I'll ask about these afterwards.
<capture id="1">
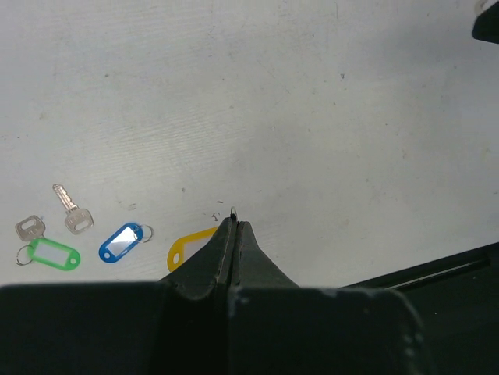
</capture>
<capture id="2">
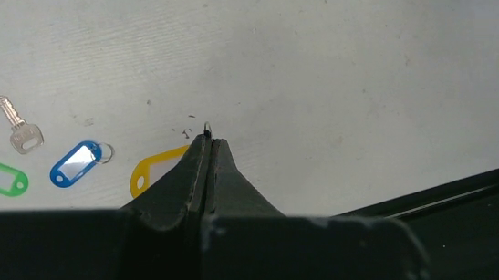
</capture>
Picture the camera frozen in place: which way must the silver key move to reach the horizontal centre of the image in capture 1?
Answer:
Right.
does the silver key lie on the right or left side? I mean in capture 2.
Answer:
Left.
